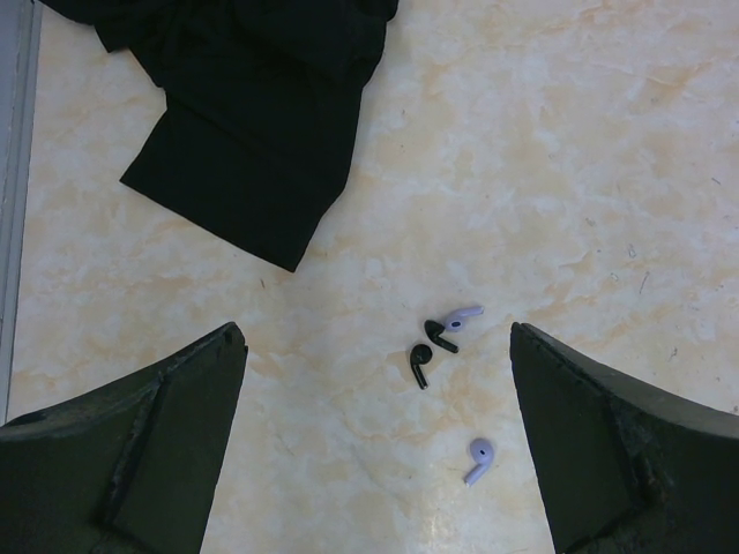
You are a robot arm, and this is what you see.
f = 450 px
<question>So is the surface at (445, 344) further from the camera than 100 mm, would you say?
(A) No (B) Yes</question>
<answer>B</answer>
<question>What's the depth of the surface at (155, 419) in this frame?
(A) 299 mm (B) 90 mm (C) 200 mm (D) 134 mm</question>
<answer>B</answer>
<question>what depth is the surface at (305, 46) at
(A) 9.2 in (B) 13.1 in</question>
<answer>B</answer>
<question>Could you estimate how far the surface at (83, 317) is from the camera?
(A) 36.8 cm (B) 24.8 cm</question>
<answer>A</answer>
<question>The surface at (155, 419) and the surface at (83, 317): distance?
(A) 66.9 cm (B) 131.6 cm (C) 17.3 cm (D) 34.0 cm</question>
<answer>D</answer>
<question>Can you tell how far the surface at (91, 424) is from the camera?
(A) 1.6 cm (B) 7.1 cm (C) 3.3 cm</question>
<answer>B</answer>
